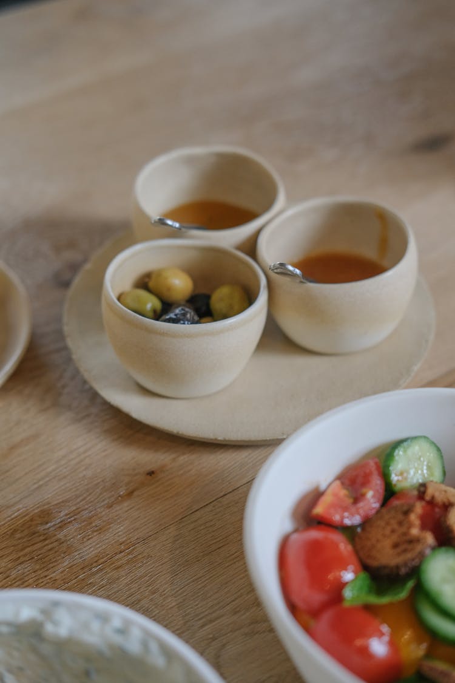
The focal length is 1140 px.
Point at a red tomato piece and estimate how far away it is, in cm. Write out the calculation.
Pixel: (316, 567)
Opposite edges: (302, 609), (329, 526)
Size in the image = √((329 − 302)² + (609 − 526)²) = 87 px
Real size ≈ 3.6 cm
Depth = focal length × real size ÷ size in the image = 1140 × 3.6 ÷ 87 = 47.2 cm
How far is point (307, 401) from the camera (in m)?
0.593
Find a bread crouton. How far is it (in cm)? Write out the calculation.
Pixel: (394, 541)
Opposite edges: (365, 567), (422, 504)
Size in the image = √((422 − 365)² + (567 − 504)²) = 85 px
Real size ≈ 3.6 cm
Depth = focal length × real size ÷ size in the image = 1140 × 3.6 ÷ 85 = 48.3 cm
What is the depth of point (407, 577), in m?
0.476
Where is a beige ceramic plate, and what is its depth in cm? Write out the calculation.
Pixel: (262, 380)
Opposite edges: (74, 361), (404, 380)
Size in the image = √((404 − 74)² + (380 − 361)²) = 331 px
Real size ≈ 17.6 cm
Depth = focal length × real size ÷ size in the image = 1140 × 17.6 ÷ 331 = 60.6 cm
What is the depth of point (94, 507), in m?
0.557
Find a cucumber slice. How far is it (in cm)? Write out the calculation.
Pixel: (412, 463)
Opposite edges: (383, 473), (441, 453)
Size in the image = √((441 − 383)² + (473 − 453)²) = 61 px
Real size ≈ 2.8 cm
Depth = focal length × real size ÷ size in the image = 1140 × 2.8 ÷ 61 = 52.3 cm
